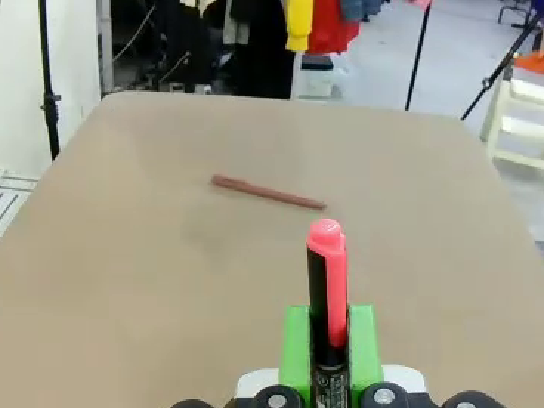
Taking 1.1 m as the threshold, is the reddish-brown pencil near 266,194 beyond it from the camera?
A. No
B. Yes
A
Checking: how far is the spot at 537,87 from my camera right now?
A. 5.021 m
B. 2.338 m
B
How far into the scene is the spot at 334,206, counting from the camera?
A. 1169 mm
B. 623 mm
B
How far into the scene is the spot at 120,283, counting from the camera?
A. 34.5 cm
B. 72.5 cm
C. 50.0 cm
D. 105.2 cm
C
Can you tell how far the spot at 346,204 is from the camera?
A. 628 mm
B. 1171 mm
A
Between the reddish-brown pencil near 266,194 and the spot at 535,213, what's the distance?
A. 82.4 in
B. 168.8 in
A
